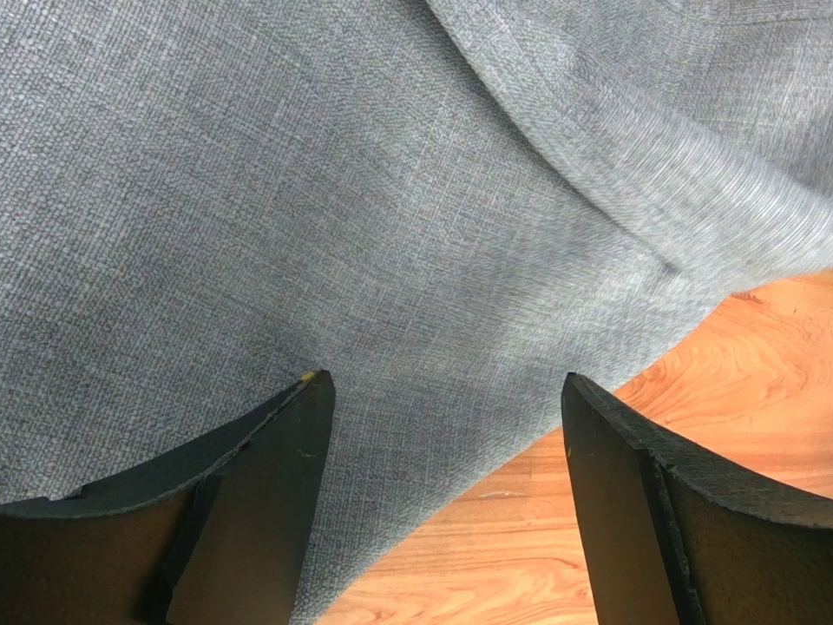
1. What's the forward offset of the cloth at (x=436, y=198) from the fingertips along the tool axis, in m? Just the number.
0.049
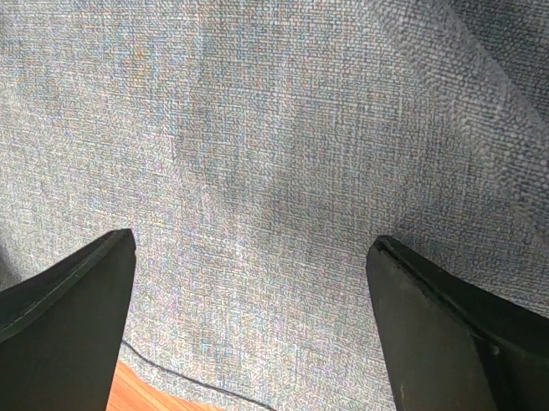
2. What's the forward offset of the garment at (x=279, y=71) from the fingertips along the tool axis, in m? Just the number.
0.038
